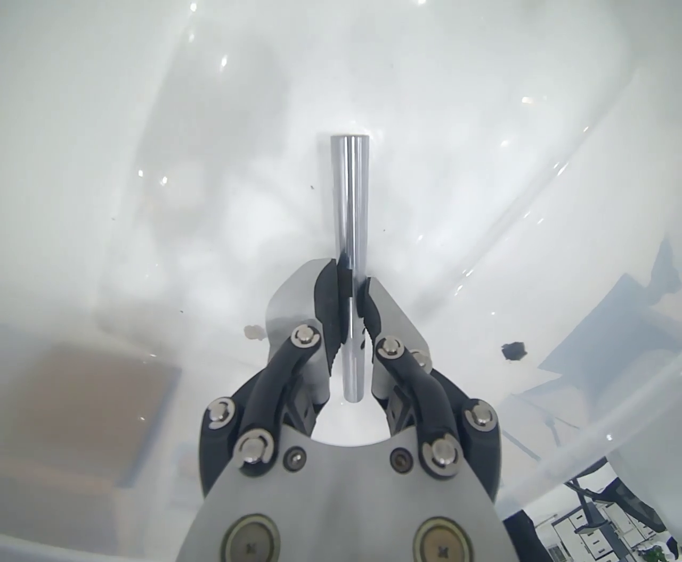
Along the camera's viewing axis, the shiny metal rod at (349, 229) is 12.2 cm out.
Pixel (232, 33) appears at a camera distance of 8.8 cm.
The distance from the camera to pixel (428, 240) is 14.3 cm.
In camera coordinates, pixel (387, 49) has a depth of 9.7 cm.
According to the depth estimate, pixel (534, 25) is 9.8 cm from the camera.
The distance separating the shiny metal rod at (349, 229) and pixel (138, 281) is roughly 11.1 cm.
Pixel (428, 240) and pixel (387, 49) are 8.9 cm apart.
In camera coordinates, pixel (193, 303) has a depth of 14.0 cm.
